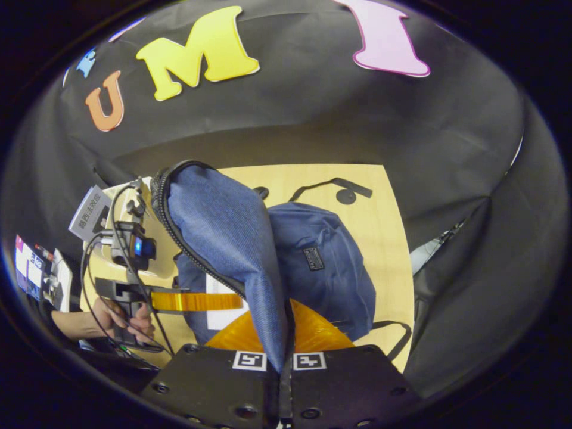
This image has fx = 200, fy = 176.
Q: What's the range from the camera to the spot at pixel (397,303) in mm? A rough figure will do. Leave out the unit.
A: 341
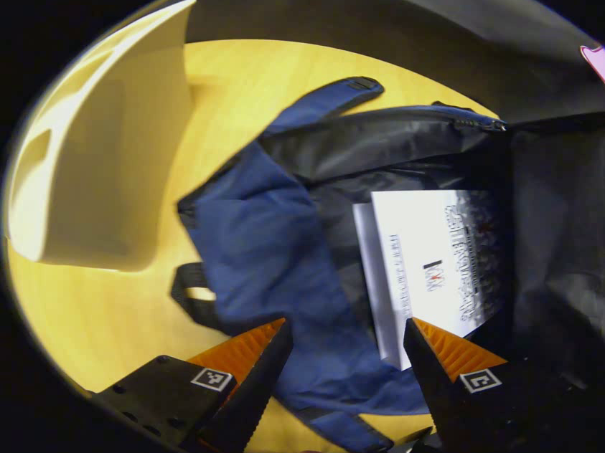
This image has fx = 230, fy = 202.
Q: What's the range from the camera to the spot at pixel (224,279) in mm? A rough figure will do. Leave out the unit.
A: 154
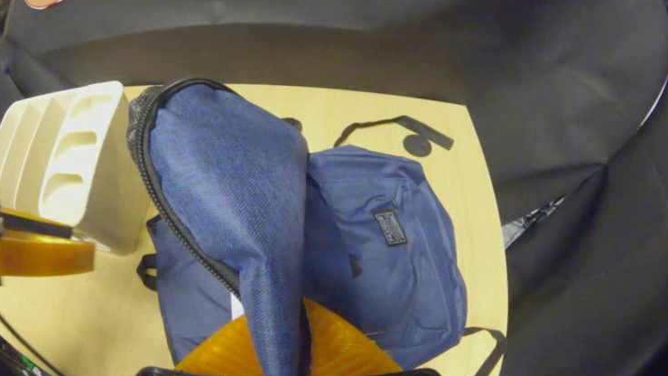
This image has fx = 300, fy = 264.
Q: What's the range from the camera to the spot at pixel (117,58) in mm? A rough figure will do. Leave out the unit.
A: 505
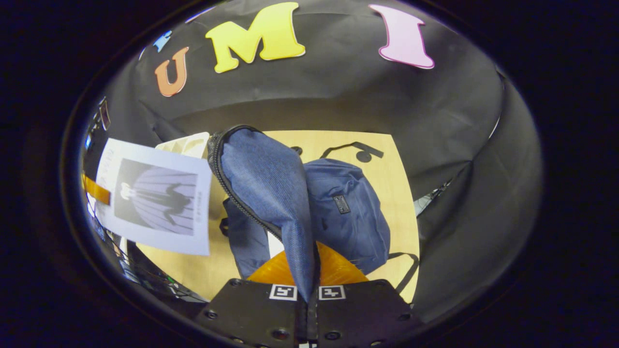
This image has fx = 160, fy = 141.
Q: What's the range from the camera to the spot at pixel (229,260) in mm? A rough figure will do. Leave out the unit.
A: 372
